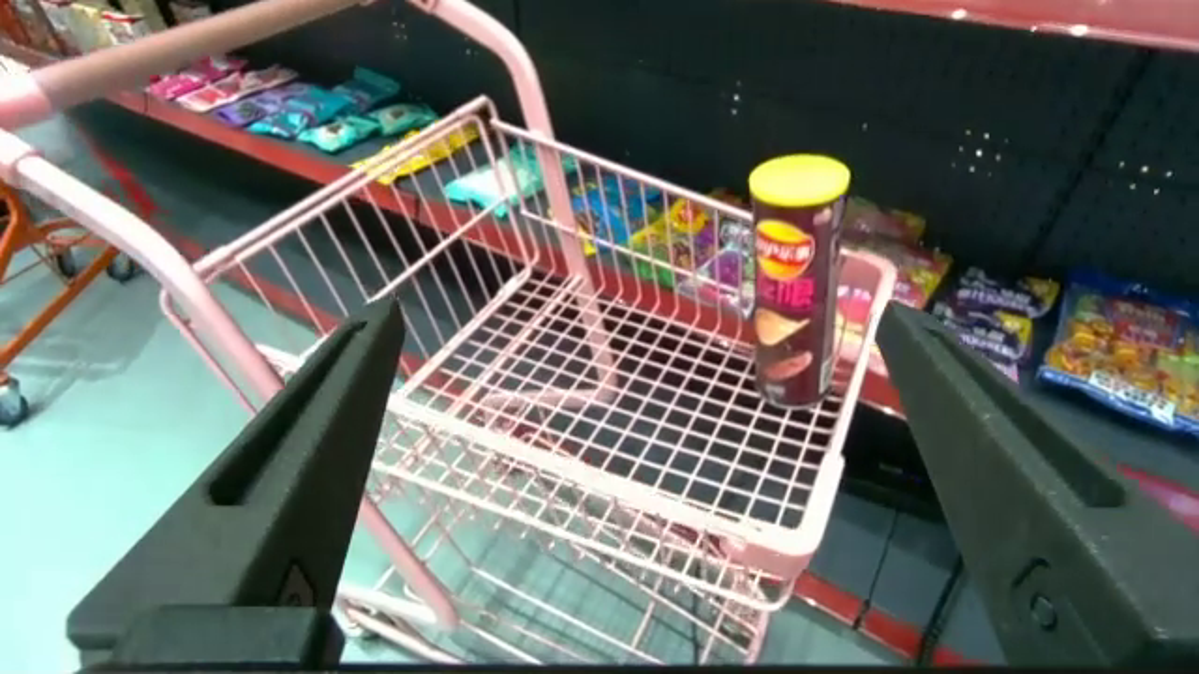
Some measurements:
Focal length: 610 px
the chip can at 799,279 maximum length: 0.215 m
the chip can at 799,279 breadth: 0.060 m
